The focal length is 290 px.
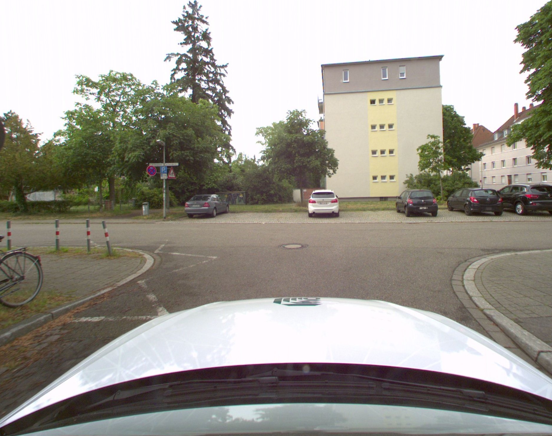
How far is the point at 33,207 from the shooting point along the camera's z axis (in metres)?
24.2

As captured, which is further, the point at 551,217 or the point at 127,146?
the point at 127,146

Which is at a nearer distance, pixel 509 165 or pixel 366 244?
pixel 366 244

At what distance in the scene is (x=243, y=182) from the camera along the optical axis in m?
33.5

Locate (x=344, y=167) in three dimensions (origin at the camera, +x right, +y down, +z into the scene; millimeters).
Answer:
(7659, -5462, 30821)

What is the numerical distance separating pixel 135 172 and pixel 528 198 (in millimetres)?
22206

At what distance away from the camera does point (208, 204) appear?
17409mm

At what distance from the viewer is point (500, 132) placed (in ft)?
177

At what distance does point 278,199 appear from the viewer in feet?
99.0

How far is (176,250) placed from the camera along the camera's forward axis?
24.9ft

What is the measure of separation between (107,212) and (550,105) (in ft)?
108

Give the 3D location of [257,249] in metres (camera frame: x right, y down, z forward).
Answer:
(-0.44, 0.75, 7.39)

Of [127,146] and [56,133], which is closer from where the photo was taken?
[127,146]

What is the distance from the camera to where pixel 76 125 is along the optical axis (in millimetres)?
24076

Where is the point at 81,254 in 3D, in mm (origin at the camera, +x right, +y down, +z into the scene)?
(-4625, 828, 7299)

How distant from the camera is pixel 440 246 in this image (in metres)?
6.86

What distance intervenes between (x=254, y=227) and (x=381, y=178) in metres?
22.7

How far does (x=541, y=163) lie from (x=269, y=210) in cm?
1991

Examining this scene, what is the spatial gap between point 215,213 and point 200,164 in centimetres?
427

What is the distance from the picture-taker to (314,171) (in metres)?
22.3

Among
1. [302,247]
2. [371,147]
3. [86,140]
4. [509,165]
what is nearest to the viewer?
[302,247]

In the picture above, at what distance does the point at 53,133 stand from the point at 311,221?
78.0 ft

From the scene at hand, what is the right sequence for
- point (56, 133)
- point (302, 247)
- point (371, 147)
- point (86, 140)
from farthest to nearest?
point (371, 147) > point (56, 133) > point (86, 140) > point (302, 247)
